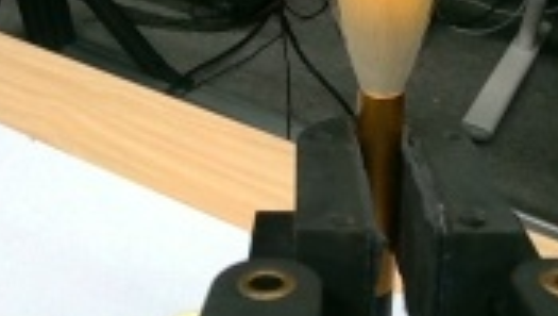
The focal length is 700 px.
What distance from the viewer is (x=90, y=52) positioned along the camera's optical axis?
1.694 m

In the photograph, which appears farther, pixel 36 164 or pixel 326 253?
pixel 36 164

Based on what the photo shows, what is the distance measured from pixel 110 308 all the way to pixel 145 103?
20.2 cm

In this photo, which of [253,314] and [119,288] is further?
[119,288]

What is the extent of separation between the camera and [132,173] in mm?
484

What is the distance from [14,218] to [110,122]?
120 millimetres

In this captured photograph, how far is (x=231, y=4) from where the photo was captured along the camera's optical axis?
1.724 m

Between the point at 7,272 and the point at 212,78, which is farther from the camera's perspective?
the point at 212,78

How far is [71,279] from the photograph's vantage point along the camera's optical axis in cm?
39.4

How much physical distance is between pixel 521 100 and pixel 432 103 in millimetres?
208

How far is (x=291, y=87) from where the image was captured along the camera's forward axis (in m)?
1.610

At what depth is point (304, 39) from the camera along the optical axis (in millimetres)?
1738

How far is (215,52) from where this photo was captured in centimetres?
170.2

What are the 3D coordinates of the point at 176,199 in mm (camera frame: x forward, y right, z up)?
(467, -67, -27)

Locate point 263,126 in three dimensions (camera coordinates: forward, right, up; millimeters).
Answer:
(1508, -33, 70)

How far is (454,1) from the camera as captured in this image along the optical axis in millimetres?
1848
